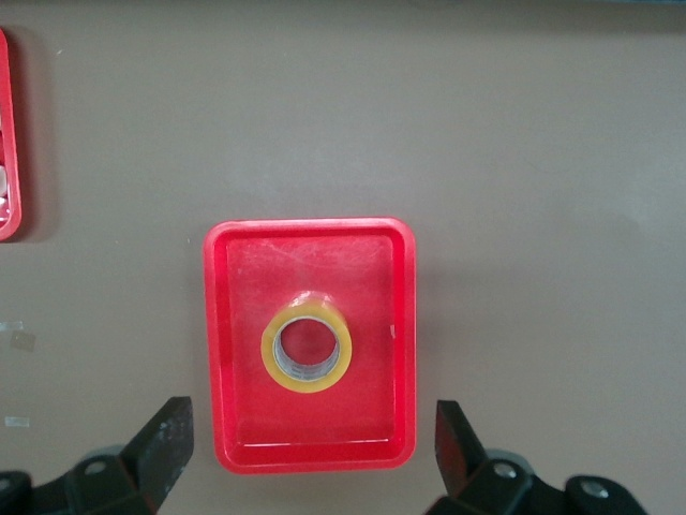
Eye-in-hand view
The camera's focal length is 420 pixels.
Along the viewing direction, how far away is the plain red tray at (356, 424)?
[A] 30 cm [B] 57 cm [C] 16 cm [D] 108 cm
[B]
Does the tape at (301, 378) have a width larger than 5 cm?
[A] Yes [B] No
[A]
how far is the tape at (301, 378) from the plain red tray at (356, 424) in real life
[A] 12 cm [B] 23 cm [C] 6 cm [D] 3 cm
[A]
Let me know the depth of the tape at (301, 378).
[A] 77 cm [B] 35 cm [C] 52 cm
[C]
